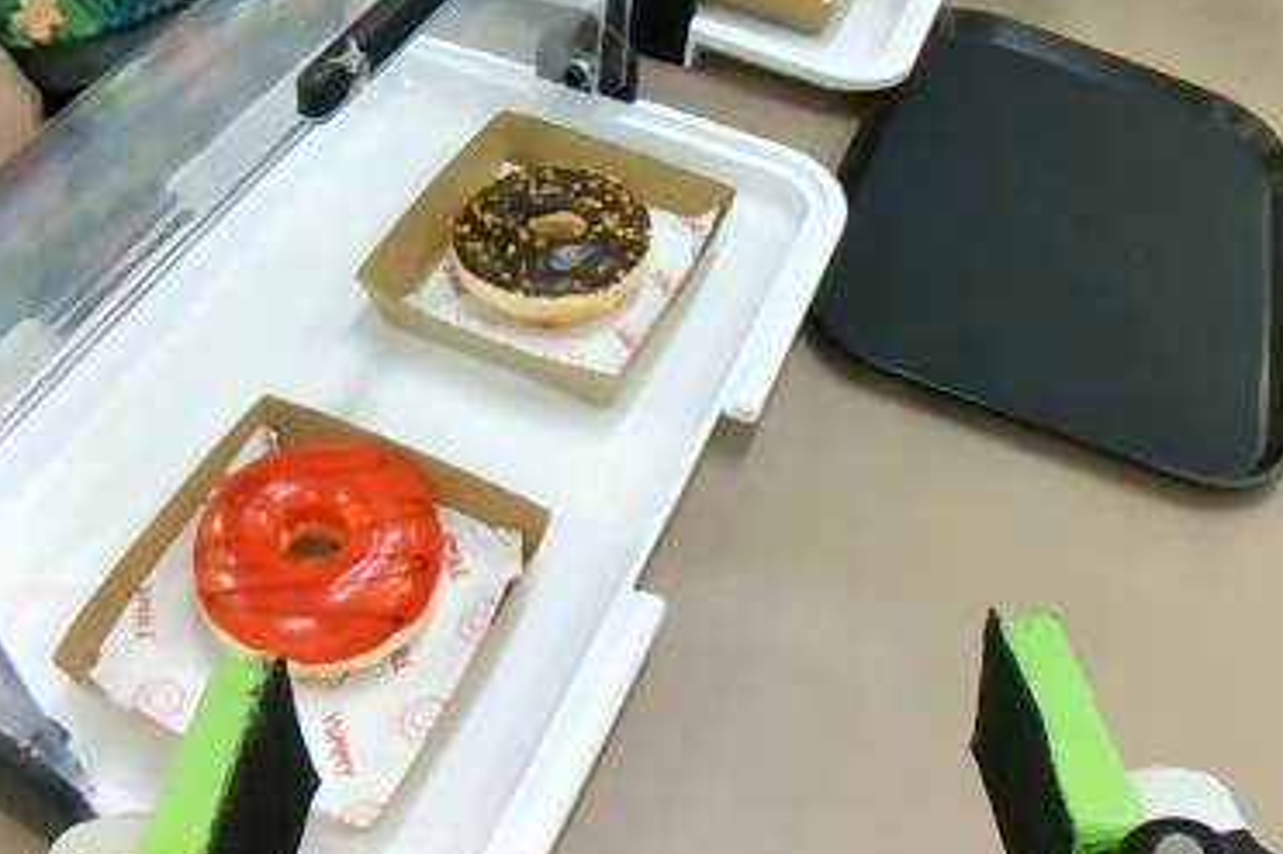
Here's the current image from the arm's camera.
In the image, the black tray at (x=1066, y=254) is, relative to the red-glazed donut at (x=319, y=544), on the right.
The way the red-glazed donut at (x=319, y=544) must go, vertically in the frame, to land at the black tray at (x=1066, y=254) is up.
